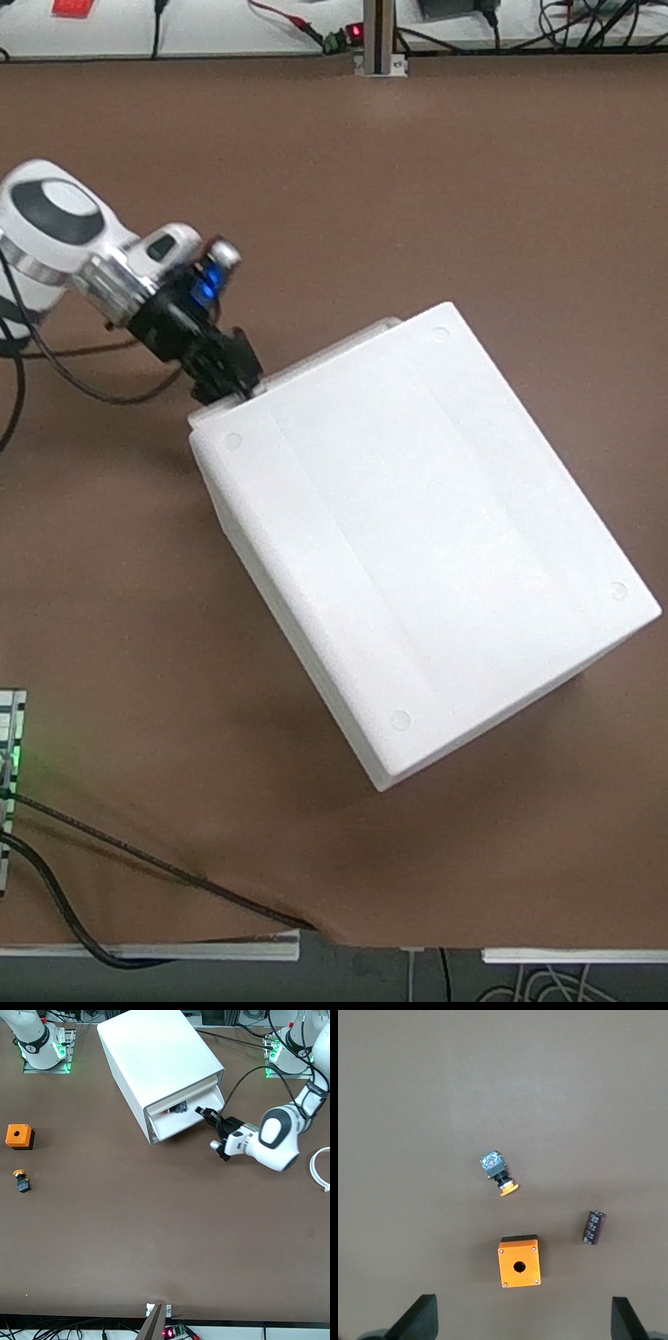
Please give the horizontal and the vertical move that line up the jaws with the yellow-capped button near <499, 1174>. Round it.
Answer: The offset is 3 inches left and 2 inches up.
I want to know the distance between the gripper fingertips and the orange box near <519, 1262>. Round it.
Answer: Looks like 16 inches.
